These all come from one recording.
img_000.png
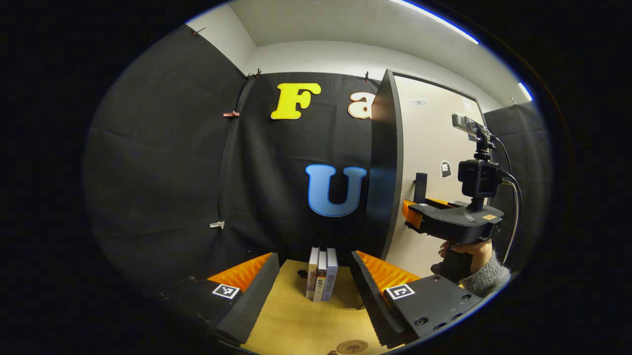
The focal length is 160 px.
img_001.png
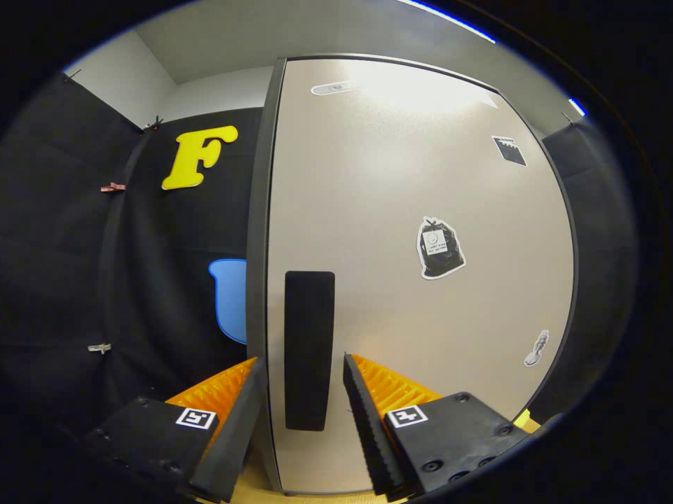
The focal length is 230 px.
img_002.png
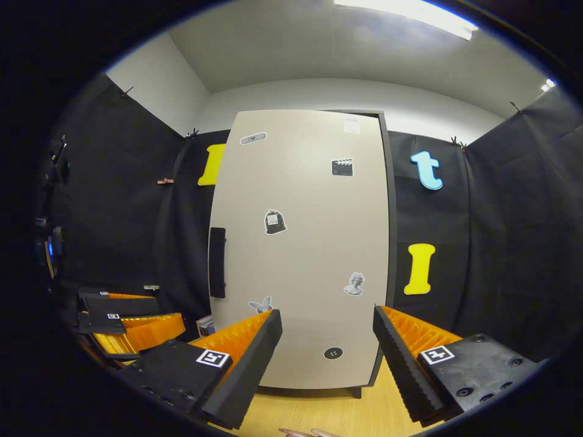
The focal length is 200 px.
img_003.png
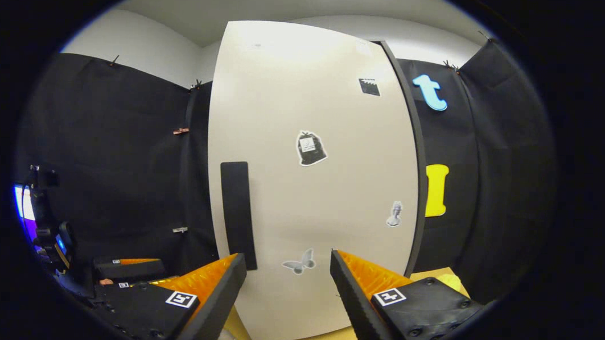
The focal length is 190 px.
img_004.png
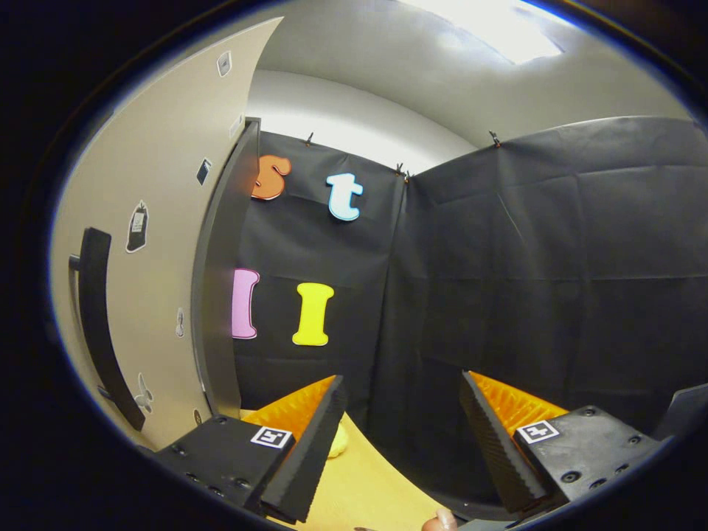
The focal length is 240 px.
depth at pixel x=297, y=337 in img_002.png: 0.316 m
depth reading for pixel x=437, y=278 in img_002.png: 0.784 m
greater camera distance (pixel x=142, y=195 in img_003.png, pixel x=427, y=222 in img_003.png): pixel x=427, y=222 in img_003.png
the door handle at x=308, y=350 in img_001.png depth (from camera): 0.128 m
